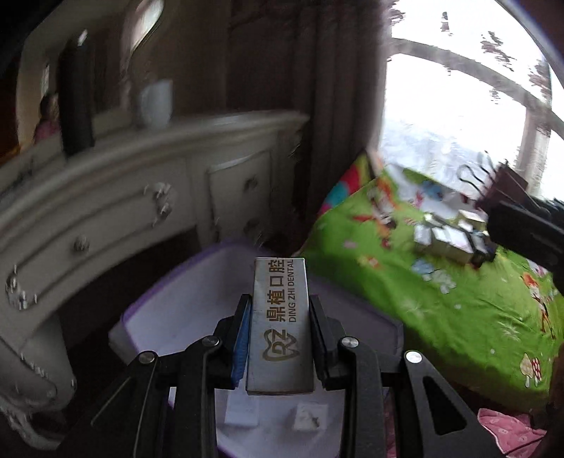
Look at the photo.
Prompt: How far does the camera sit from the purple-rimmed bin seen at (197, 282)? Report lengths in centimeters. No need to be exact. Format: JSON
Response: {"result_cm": 35}

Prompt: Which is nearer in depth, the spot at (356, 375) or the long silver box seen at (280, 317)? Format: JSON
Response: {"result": "spot at (356, 375)"}

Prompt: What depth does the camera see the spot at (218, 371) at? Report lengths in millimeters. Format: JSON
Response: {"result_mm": 68}

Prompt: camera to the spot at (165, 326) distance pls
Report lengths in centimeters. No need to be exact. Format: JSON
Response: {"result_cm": 31}

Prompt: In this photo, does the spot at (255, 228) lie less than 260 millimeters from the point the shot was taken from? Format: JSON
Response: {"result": false}

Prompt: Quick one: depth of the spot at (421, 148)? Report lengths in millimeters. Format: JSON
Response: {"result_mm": 617}

